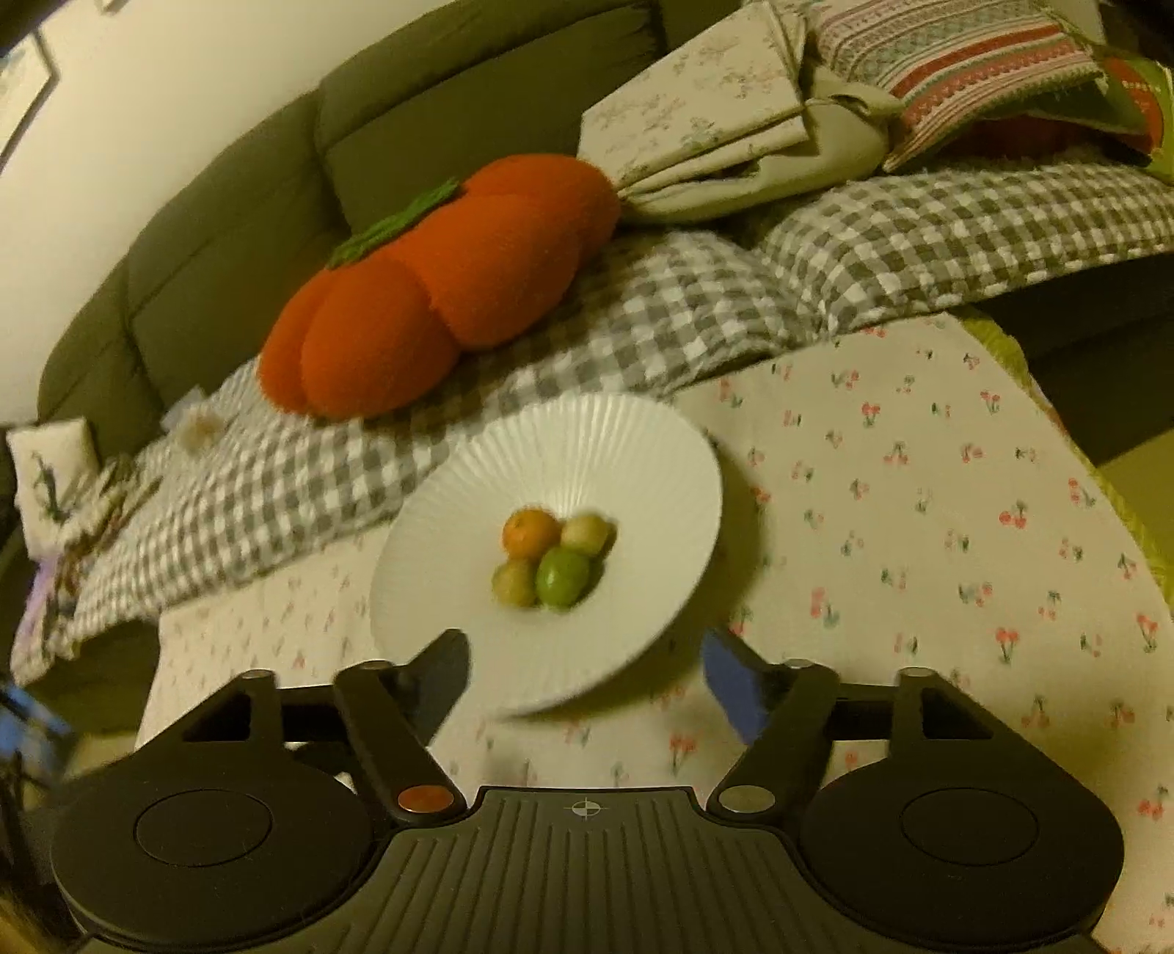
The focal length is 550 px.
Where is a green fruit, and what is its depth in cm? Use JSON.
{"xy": [564, 571], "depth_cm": 28.4}
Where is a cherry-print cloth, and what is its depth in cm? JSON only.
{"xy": [910, 514], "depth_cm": 24.4}
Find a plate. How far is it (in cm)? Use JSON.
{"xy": [625, 459], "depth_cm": 32.3}
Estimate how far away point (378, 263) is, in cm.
37.4
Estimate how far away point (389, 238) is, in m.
0.402
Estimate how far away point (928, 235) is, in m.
0.322
